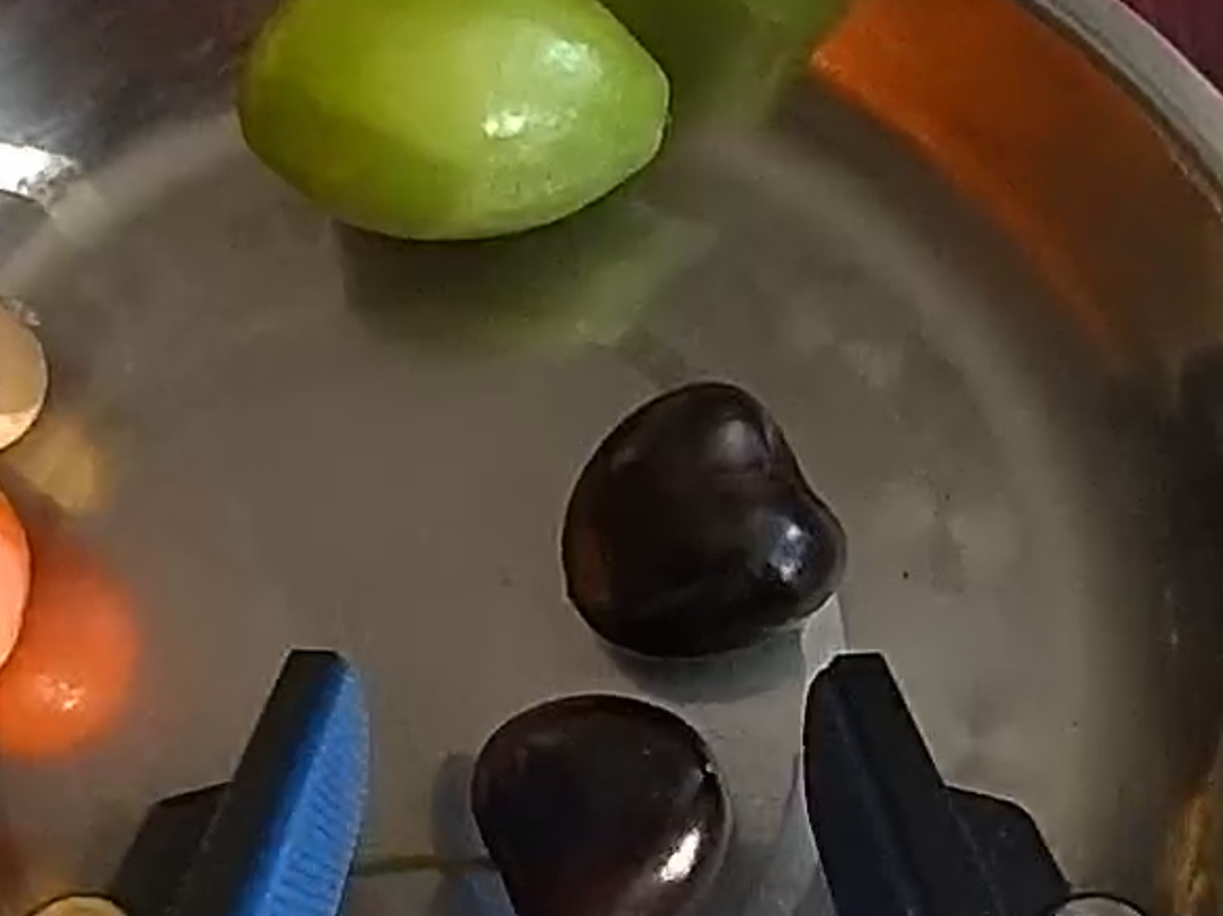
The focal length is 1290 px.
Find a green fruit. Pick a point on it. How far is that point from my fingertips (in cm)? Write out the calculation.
Where the fingertips would meet: at (583, 701), depth: about 12.9 cm
Green fruit: at (438, 91), depth: about 15.3 cm
Ahead = object depth - fingertip depth = 15.3 - 12.9 = 2.4 cm
Right of the fingertips: about -1.7 cm
Down from the fingertips: about -6.7 cm
Distance = sqrt(ahead^2 + right^2 + down^2) = sqrt(2.4^2 + (-1.7)^2 + (-6.7)^2) = 7.3 cm
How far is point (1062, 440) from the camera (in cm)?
14.6
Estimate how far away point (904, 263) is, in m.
0.161
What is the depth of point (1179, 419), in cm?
13.5
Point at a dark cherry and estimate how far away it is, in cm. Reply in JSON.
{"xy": [589, 793], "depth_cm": 12.3}
